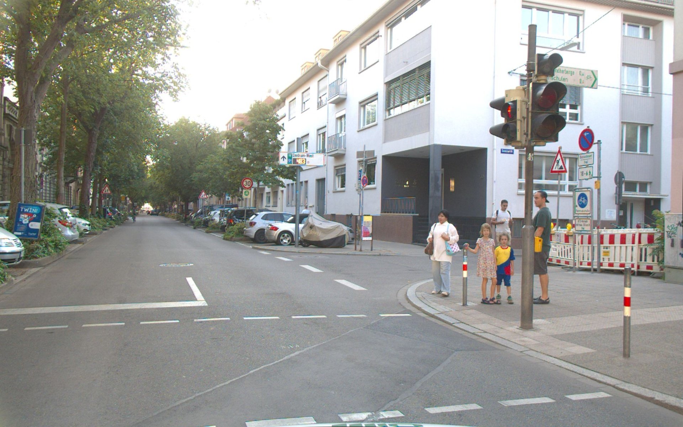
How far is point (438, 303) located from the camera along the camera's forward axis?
954 cm

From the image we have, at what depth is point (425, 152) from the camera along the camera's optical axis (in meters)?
26.5

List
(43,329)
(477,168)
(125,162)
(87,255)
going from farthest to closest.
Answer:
(125,162), (477,168), (87,255), (43,329)

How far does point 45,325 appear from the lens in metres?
7.55

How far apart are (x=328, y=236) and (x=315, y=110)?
61.8 ft

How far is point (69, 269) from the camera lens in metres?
14.0

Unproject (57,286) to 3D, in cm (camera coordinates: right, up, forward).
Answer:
(-565, -142, 1122)

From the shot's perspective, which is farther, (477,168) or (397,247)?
(477,168)

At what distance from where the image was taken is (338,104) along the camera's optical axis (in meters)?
35.0

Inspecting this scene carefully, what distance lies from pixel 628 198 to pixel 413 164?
1021 centimetres

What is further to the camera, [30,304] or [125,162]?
[125,162]

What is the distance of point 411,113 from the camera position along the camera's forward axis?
25.5 m

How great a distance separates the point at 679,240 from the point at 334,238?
42.4 feet

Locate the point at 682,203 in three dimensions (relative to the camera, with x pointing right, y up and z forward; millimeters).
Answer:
(7375, 137, 12635)

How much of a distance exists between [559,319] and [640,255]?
7037mm

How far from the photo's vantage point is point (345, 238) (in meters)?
22.5

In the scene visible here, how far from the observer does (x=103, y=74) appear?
893 inches

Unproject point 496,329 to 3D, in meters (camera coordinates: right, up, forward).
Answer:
(2.00, -1.52, 7.67)

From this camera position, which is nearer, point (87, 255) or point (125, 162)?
point (87, 255)

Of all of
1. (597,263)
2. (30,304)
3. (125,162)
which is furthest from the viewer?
(125,162)

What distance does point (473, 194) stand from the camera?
25.0 metres

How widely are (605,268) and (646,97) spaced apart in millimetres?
15075

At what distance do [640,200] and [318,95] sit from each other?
69.6ft
